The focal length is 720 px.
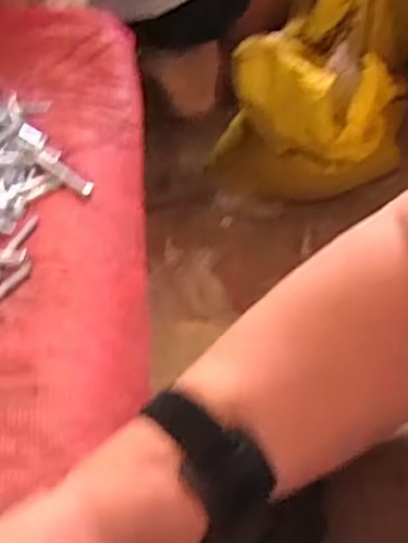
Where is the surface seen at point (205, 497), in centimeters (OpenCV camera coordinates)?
(0.0, 9.1, 27.9)

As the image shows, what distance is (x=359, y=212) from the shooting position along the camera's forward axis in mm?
1236

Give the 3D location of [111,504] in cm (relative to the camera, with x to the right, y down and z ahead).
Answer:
(-3.5, 8.7, 25.9)

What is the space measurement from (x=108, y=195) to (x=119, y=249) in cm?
5.7

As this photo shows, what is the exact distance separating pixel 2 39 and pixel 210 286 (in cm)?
47.9

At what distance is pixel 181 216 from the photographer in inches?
48.31

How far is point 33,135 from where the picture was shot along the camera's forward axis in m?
0.649

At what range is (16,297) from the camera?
526 mm

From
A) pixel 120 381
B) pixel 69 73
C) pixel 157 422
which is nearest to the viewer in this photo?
pixel 157 422

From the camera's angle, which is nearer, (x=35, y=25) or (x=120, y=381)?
(x=120, y=381)

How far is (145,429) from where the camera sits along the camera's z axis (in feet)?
0.946

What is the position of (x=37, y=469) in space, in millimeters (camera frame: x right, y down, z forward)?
(-99, 118, 412)

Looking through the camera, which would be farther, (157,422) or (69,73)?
(69,73)

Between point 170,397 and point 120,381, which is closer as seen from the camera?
point 170,397

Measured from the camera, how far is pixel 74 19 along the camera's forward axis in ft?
2.467

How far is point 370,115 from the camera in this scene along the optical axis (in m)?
1.079

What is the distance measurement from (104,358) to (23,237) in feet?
0.407

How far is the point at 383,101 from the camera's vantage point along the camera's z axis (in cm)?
114.0

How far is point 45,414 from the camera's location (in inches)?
17.32

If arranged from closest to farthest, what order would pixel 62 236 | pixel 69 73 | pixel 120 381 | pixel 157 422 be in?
pixel 157 422 → pixel 120 381 → pixel 62 236 → pixel 69 73

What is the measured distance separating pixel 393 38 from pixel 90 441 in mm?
958

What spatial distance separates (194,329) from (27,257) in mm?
438

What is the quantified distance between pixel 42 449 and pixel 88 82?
416mm
